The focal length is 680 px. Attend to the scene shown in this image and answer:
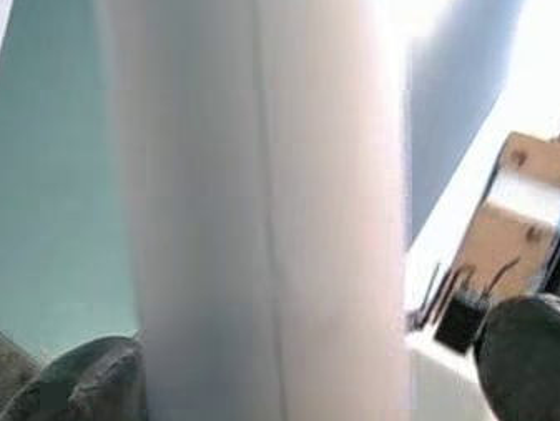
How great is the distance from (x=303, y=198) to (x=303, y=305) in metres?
0.013

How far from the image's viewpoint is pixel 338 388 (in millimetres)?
84

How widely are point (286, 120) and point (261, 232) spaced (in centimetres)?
1.3

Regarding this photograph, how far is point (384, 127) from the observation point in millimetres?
85

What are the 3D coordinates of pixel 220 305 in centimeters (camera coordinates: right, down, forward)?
(-0.7, 1.2, 8.1)

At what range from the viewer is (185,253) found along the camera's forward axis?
0.267 feet

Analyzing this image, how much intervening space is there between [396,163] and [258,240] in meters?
0.023

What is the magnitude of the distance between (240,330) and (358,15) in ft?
0.131

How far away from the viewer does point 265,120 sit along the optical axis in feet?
0.254

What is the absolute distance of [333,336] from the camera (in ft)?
0.274

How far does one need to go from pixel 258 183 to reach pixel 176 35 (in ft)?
0.063

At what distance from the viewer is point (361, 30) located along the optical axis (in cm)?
8.1

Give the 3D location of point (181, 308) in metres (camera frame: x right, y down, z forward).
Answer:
(-0.012, 0.012, 0.083)

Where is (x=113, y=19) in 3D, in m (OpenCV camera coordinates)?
(-0.020, -0.023, 0.082)

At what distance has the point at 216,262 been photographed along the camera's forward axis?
0.080 metres

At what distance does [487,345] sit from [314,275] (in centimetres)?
2.8

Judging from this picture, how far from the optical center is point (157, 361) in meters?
0.087

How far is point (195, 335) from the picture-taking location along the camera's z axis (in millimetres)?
83
